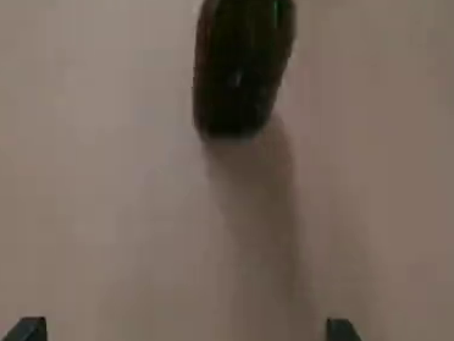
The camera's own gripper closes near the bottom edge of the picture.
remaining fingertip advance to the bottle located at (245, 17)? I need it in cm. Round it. 23 cm
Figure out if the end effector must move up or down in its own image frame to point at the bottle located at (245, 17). Up
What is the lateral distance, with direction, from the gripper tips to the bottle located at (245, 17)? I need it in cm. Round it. Right: 3 cm
